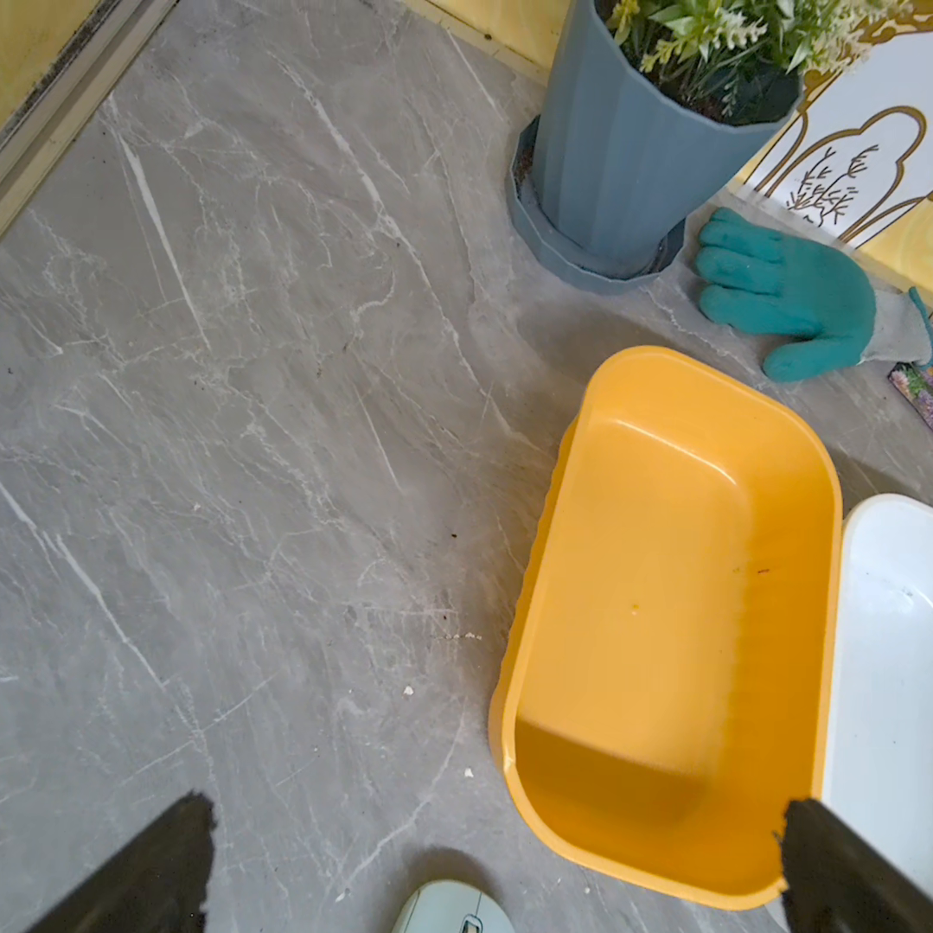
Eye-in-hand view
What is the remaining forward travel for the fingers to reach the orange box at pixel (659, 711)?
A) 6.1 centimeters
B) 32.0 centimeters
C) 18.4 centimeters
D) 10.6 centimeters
C)
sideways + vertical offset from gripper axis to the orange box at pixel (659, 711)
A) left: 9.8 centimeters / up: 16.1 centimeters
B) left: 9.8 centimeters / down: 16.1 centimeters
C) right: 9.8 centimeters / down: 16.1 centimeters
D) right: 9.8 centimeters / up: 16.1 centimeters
C)
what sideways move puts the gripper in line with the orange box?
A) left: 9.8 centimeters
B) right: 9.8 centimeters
B)
